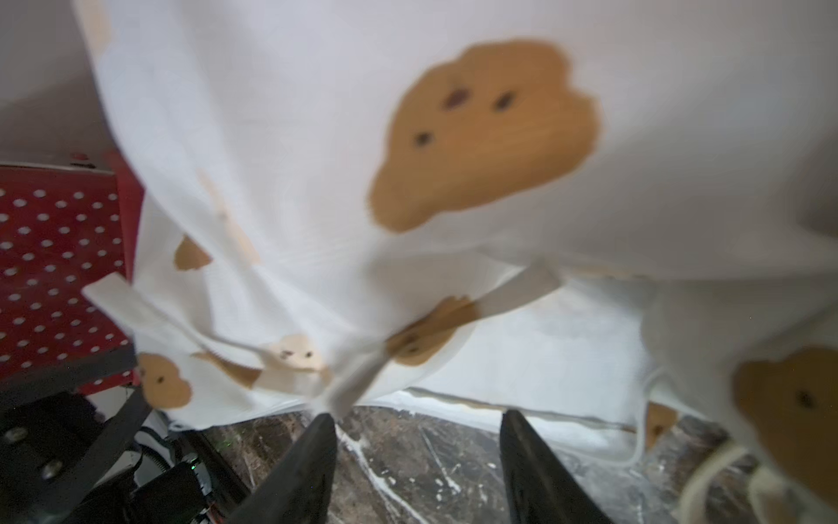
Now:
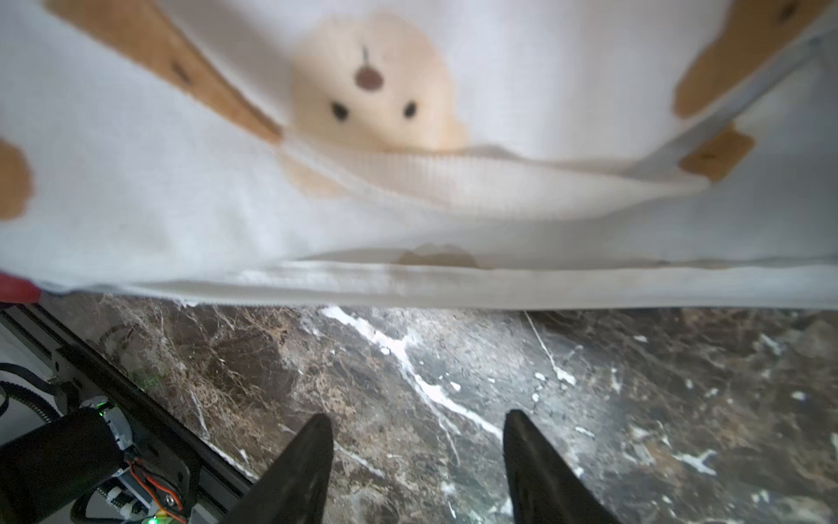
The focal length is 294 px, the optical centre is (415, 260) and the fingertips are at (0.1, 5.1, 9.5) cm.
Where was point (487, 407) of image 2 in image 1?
[412, 499]
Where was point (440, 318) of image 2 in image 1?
[378, 430]
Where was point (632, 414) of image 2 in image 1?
[497, 520]
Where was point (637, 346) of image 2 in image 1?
[490, 470]
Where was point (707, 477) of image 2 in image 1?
out of view
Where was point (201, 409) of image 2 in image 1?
[251, 470]
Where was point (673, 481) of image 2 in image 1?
out of view
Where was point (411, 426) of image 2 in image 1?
[371, 505]
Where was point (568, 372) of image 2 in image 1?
[454, 482]
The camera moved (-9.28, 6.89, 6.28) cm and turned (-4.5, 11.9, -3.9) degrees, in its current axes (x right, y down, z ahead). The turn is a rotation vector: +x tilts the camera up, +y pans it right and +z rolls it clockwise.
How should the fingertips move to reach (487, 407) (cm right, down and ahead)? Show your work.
Same point in image 1: (412, 499)
Lens distortion: small
With the camera's turn undone = (412, 499) rotated by (4.5, -11.9, 3.9) degrees = (337, 466)
Disparity in x = 337 - 487 = -150 px
Pixels from centre = 337 - 415 = -78 px
Depth = (focal length × move right - pixels from centre × move ahead) / disparity = (294 × (-9.28) - (-78) × 6.28) / (-150) = (-2728.32 - (-489.84)) / (-150) = -2238.48 / (-150) = 14.9 cm
Right of the camera ≈ 3.7 cm
Down from the camera ≈ 6.9 cm
Offset = (right, down, depth) - fingertips = (3.7, 6.9, 14.9) - (0.1, 5.1, 9.5) = (3.6, 1.8, 5.4) cm
If I closed now, would that point be between the fingertips? no
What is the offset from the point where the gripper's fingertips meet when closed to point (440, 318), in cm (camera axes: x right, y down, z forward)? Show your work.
Same point in image 1: (378, 430)
Lens distortion: small
With the camera's turn undone = (378, 430) rotated by (4.5, -11.9, 3.9) degrees = (305, 403)
Disparity in x = 305 - 440 = -135 px
Pixels from centre = 305 - 415 = -110 px
Depth = (focal length × move right - pixels from centre × move ahead) / disparity = (294 × (-9.28) - (-110) × 6.28) / (-135) = (-2728.32 - (-690.8)) / (-135) = -2037.52 / (-135) = 15.1 cm
Right of the camera ≈ 1.3 cm
Down from the camera ≈ 2.8 cm
Offset = (right, down, depth) - fingertips = (1.3, 2.8, 15.1) - (0.1, 5.1, 9.5) = (1.2, -2.3, 5.6) cm
If I closed now, would that point be between the fingertips? no
